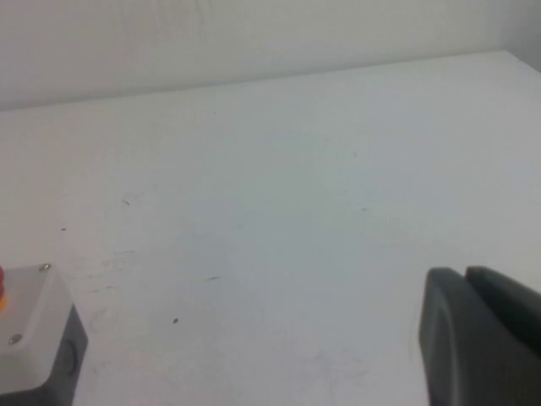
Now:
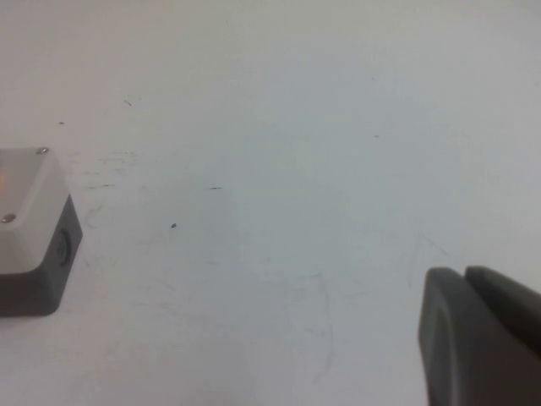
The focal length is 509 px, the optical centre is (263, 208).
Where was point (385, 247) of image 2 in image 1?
[381, 319]
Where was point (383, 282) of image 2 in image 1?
[383, 356]
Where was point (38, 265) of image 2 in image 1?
[46, 379]
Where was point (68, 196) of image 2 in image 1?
[72, 305]
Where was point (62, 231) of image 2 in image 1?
[67, 341]
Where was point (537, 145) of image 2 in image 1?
[516, 200]
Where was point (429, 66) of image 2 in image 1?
[405, 134]
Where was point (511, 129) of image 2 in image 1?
[490, 187]
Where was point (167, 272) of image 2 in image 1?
[172, 370]
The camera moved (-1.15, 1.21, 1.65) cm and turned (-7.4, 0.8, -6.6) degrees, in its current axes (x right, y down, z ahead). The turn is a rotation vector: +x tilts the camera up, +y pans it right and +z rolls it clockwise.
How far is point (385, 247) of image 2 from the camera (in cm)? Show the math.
Same point in image 1: (381, 319)
Lens distortion: small
Without the rotation = (381, 319) rotated by (7.4, -0.8, 6.6) degrees = (362, 264)
Disparity in x = 362 - 385 = -23 px
Pixels from centre = 362 - 263 = 99 px
Depth = (focal length × move right - pixels from centre × move ahead) / disparity = (509 × (-1.15) - 99 × 1.65) / (-23) = (-585.35 - 163.35) / (-23) = -748.7 / (-23) = 32.6 cm
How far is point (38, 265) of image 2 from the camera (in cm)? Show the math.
Same point in image 1: (46, 379)
Lens distortion: small
Without the rotation = (46, 379) rotated by (7.4, -0.8, 6.6) degrees = (30, 284)
Disparity in y = 284 - 265 = 19 px
Pixels from centre = 284 - 208 = 76 px
Depth = (focal length × move down - pixels from centre × move ahead) / disparity = (509 × 1.21 - 76 × 1.65) / 19 = (615.89 - 125.4) / 19 = 490.49 / 19 = 25.8 cm
